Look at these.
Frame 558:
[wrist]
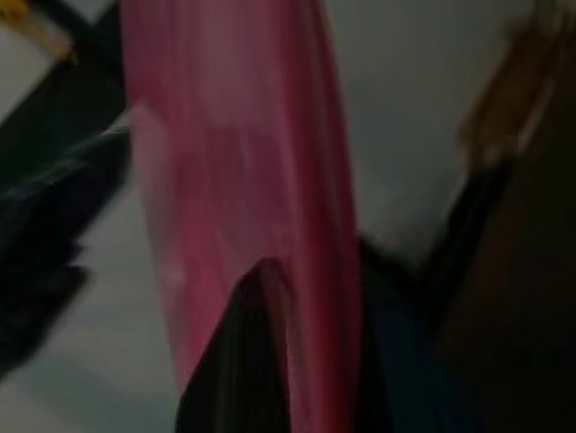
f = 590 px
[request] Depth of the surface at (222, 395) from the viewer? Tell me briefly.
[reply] 7.0 cm from the camera.
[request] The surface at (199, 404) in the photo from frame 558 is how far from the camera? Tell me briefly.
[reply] Close to 7.0 cm.
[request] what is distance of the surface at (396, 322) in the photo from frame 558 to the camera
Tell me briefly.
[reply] 7.9 cm or so.
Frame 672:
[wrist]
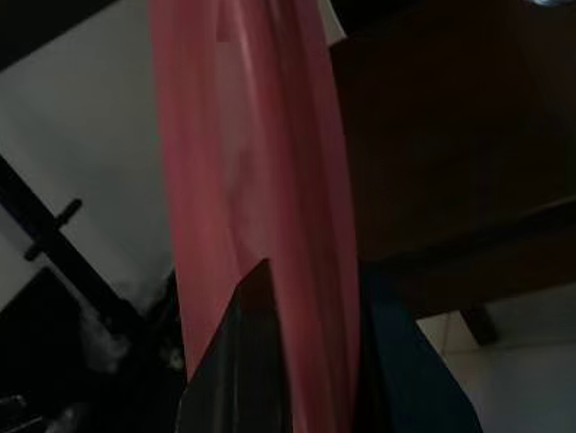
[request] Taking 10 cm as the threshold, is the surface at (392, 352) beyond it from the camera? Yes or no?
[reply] no
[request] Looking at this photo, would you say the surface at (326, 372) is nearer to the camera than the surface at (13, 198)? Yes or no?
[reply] yes
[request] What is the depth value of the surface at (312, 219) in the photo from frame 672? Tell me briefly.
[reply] Somewhere near 7.1 cm.
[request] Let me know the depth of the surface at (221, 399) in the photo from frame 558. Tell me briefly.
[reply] 6.9 cm or so.
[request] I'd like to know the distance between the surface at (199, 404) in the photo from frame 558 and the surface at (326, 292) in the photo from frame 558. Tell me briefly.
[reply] Somewhere around 2.0 cm.
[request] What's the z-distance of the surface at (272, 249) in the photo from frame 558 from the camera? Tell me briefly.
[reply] 8.7 cm or so.
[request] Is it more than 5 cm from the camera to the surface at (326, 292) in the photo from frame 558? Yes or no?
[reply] yes
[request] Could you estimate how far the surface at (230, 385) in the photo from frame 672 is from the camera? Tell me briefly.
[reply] The depth is 7.0 cm.
